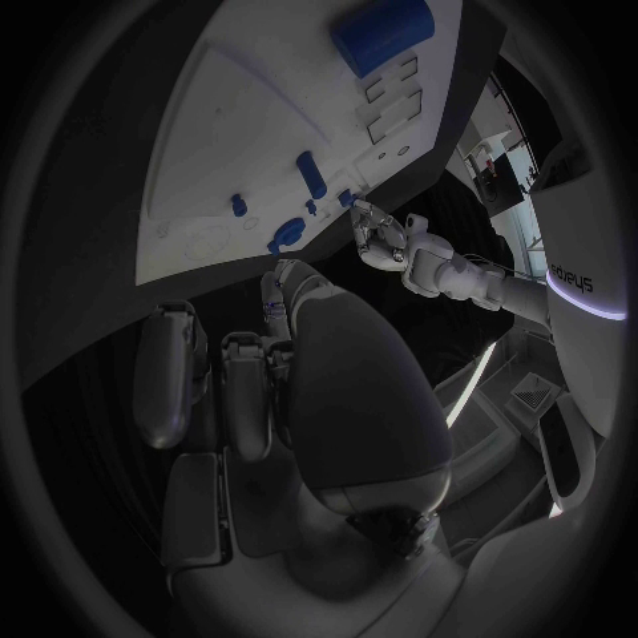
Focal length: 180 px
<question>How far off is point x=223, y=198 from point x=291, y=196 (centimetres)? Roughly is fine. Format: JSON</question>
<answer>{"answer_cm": 9}</answer>
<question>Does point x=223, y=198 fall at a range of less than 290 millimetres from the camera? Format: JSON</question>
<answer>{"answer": true}</answer>
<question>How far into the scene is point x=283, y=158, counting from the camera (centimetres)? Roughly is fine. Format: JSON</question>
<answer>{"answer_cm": 13}</answer>
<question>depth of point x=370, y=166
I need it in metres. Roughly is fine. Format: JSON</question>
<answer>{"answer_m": 0.24}</answer>
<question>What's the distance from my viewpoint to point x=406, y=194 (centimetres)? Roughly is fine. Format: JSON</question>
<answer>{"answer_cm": 52}</answer>
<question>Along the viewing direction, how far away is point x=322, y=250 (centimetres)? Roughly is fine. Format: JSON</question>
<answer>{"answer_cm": 62}</answer>
